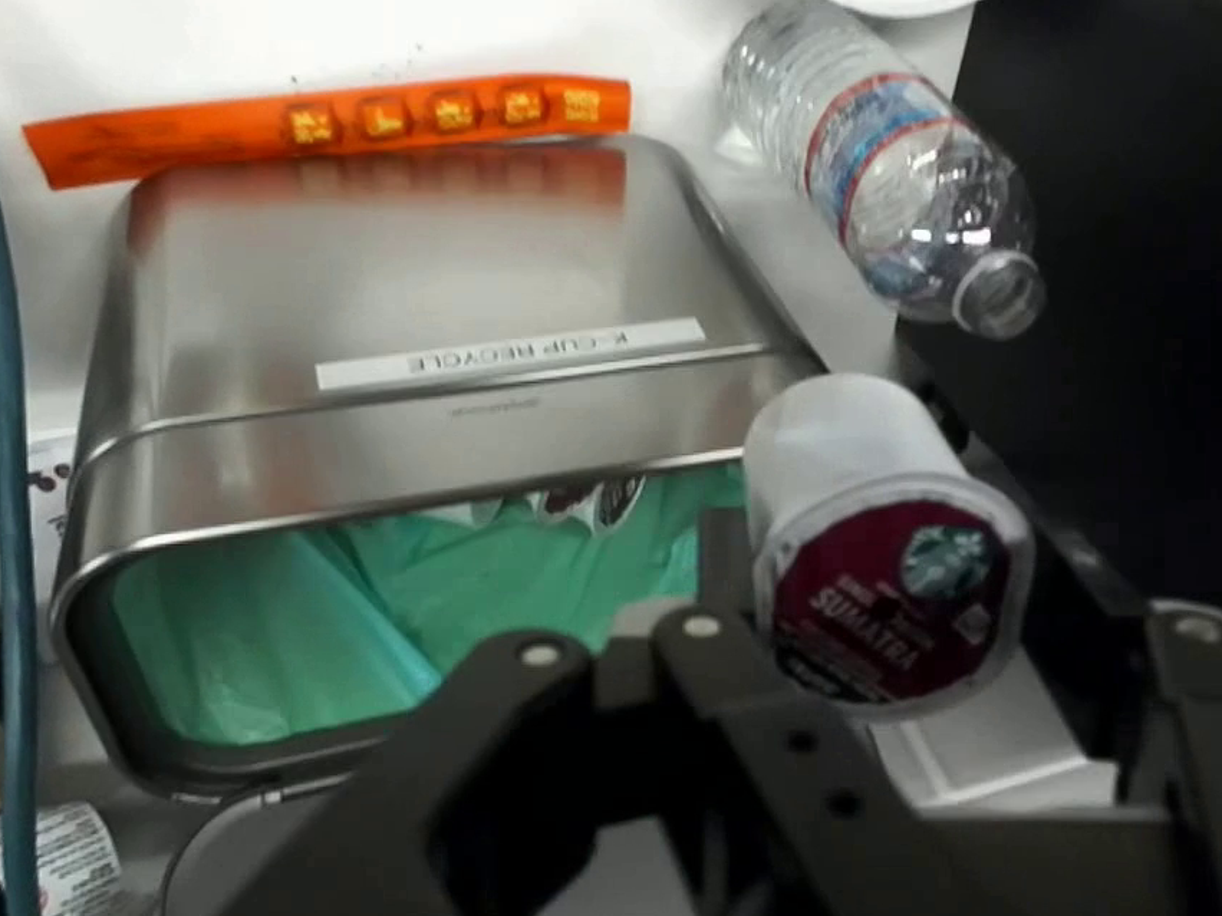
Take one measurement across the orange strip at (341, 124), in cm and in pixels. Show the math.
Real span ≈ 22.2 cm
Edges: (34, 155), (629, 95)
Apparent span = √((629 − 34)² + (155 − 95)²) = 598 px
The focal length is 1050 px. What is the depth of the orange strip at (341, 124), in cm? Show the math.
Distance = focal length × real span ÷ apparent span = 1050 × 22.2 ÷ 598 = 39.0 cm
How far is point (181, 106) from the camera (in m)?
0.389
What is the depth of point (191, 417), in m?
0.293
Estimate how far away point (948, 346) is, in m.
0.522
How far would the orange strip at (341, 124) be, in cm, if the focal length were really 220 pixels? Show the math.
Distance = focal length × real span ÷ apparent span = 220 × 22.2 ÷ 598 = 8.2 cm
